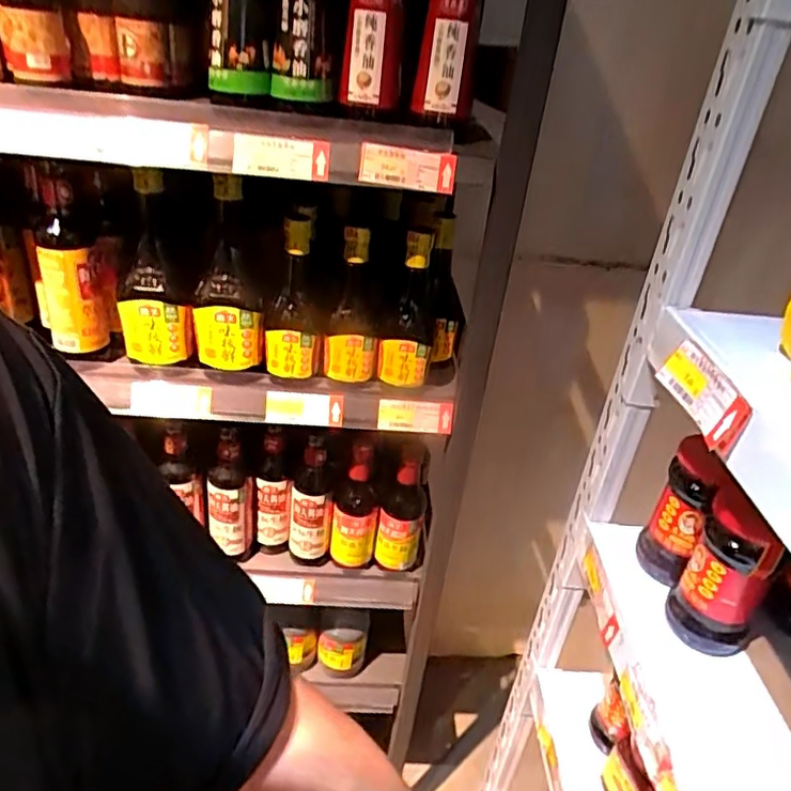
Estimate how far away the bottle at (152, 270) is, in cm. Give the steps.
Opposite edges: (133, 168), (169, 366)
Physical size ≈ 23.2 cm
Size in the image = √((169 - 133)² + (366 - 168)²) = 201 px
Focal length ≈ 640 px
Depth = focal length · physical size / size in the image = 640 · 23.2 / 201 = 73.9 cm
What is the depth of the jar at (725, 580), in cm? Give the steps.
Opposite edges: (756, 509), (691, 648)
Physical size ≈ 12.3 cm
Size in the image = √((756 - 691)² + (648 - 509)²) = 153 px
Depth = focal length · physical size / size in the image = 640 · 12.3 / 153 = 51.5 cm
